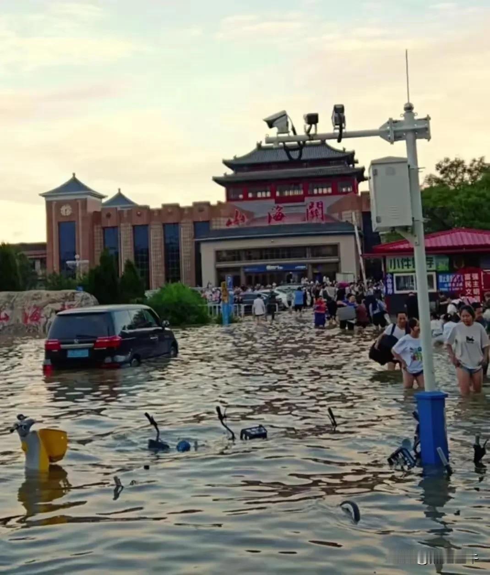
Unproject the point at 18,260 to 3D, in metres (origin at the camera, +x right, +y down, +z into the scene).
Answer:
(-16.43, -1.94, 62.62)

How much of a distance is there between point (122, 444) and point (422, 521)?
14.0ft

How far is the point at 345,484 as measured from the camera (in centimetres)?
742

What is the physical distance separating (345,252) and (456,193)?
2694 centimetres

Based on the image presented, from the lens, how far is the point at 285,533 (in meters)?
6.10

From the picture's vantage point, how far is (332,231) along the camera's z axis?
77750mm

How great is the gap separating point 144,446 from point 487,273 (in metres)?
22.8

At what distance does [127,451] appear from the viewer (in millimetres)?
9203

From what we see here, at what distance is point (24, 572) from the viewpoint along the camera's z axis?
546 centimetres

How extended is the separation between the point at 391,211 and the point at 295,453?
9.12 feet

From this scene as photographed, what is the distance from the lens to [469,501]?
6688 mm

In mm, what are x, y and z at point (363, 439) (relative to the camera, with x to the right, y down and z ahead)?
(1285, 1653, 9375)

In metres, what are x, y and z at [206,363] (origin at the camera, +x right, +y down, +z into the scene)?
(-0.84, 1.66, 18.88)

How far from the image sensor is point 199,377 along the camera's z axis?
1600cm

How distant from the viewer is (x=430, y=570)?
5250 millimetres

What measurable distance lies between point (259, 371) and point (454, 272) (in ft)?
51.4

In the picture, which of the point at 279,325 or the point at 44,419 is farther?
the point at 279,325

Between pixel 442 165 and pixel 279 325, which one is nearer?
pixel 279 325

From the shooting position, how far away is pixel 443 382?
13875 mm

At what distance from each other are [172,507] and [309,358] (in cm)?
1241

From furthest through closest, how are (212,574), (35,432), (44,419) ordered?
1. (44,419)
2. (35,432)
3. (212,574)

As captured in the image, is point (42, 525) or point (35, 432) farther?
point (35, 432)

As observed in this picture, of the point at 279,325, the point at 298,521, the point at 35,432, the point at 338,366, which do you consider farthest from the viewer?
the point at 279,325
